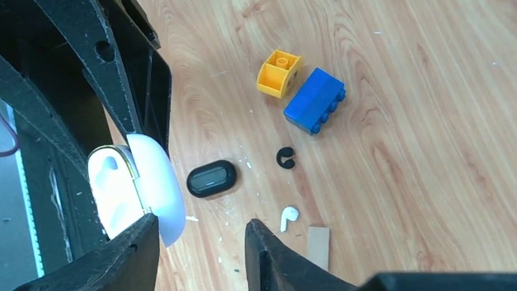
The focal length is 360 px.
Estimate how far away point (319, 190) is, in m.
0.42
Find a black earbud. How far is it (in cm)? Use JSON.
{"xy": [285, 152], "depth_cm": 43.1}
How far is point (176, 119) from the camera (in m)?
0.49
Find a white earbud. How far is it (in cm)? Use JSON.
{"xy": [290, 213], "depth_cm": 41.9}
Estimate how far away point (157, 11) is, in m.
0.52
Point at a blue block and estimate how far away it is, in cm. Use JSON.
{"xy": [320, 95], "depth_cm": 40.1}
